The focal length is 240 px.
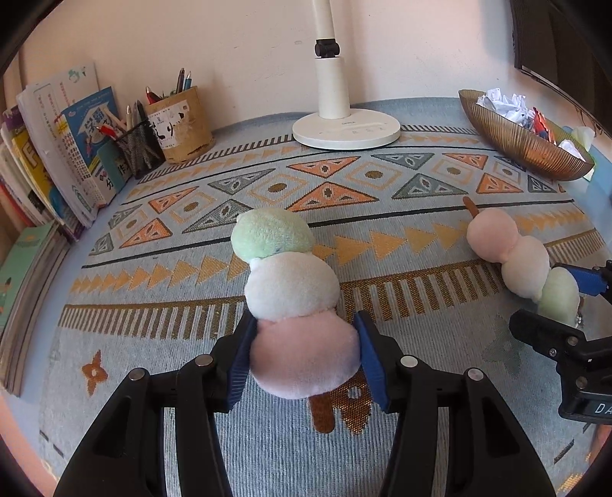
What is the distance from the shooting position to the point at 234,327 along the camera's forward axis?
0.447ft

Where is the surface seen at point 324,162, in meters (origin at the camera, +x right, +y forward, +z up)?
(0.024, 0.252, 0.106)

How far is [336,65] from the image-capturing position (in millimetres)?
247

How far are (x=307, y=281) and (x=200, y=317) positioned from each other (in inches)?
3.23

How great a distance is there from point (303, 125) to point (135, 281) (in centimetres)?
29.2

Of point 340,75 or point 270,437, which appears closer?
point 270,437

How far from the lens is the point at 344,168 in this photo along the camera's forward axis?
238 millimetres

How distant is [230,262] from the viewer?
17.2 centimetres

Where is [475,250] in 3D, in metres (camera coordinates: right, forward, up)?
(0.120, 0.132, 0.003)

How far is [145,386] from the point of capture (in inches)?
2.28

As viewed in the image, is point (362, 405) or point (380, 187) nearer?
point (362, 405)

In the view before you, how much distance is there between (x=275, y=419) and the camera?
98 mm

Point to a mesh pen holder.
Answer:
(140,147)

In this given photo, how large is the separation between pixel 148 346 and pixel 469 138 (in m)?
0.47

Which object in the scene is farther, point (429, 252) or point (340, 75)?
point (340, 75)

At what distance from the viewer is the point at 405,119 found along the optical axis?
13.09 inches

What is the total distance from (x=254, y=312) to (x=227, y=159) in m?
0.27

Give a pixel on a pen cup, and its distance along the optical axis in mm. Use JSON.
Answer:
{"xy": [180, 122], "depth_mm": 284}

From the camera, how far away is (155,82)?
0.927ft
